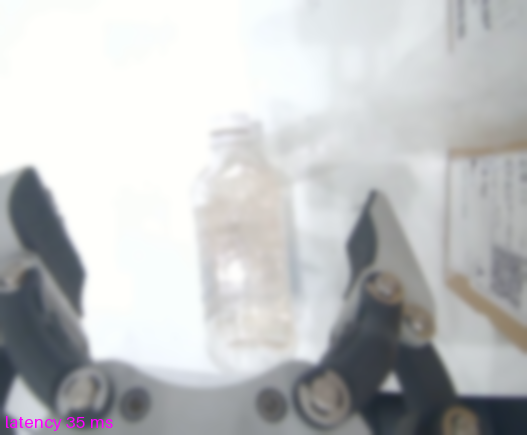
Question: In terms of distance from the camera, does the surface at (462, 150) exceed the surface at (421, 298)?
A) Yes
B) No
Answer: A

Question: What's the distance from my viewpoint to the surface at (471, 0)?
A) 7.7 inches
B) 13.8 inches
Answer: A

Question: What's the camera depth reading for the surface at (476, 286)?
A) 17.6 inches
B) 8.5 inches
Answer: B

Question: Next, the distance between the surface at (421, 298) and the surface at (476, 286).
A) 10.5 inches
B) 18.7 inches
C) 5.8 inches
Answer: C

